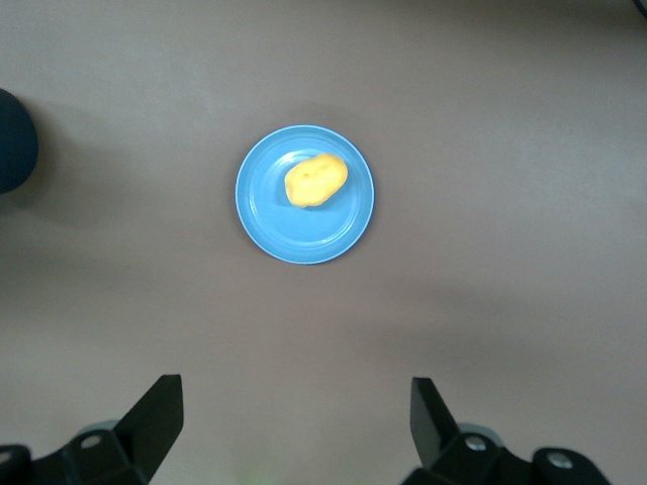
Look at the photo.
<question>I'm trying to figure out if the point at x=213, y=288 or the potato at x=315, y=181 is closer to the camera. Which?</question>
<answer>The potato at x=315, y=181 is in front.</answer>
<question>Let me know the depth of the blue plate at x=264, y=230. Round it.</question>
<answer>I'd say 58 cm.</answer>
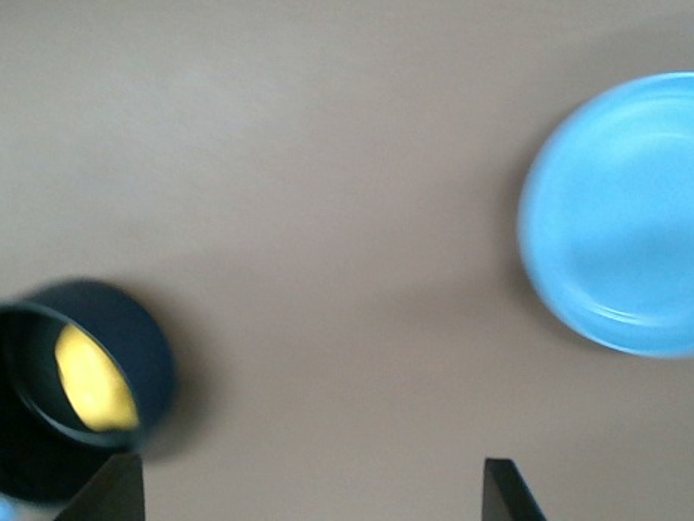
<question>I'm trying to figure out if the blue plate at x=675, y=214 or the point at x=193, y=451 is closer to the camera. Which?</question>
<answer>The blue plate at x=675, y=214 is in front.</answer>
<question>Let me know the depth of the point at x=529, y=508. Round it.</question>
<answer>I'd say 12 cm.</answer>
